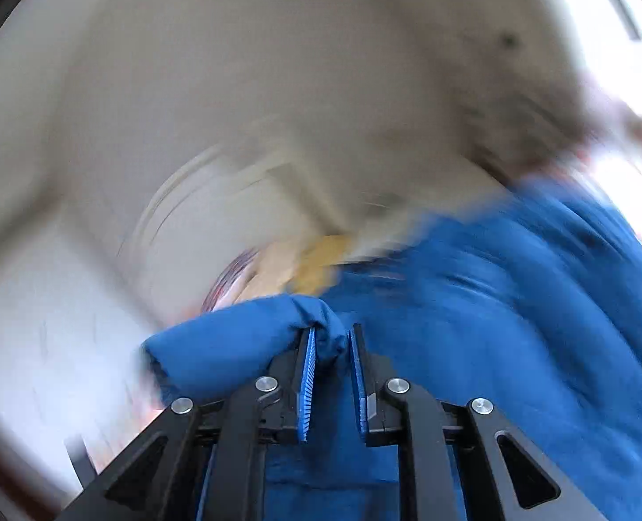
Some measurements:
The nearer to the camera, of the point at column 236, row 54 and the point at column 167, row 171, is the point at column 236, row 54.
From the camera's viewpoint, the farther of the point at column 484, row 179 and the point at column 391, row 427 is the point at column 484, row 179.
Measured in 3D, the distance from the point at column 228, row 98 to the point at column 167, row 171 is 431 mm.
